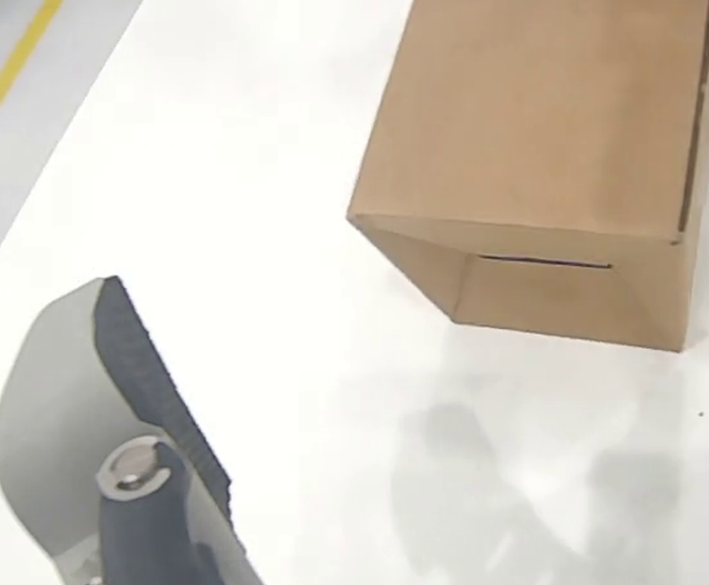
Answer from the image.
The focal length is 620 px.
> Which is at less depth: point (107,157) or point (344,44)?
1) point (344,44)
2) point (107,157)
1
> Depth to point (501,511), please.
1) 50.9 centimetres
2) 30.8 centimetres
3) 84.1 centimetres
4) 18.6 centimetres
4
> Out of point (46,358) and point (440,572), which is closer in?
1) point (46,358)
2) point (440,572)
1
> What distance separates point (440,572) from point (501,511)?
2.6 centimetres.
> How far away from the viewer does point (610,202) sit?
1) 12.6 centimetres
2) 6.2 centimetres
1
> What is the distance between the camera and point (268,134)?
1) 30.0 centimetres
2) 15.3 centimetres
1
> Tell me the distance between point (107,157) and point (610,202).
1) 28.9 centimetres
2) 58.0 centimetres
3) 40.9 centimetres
1
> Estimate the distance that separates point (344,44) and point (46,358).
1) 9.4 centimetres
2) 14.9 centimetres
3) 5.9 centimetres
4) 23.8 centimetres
4
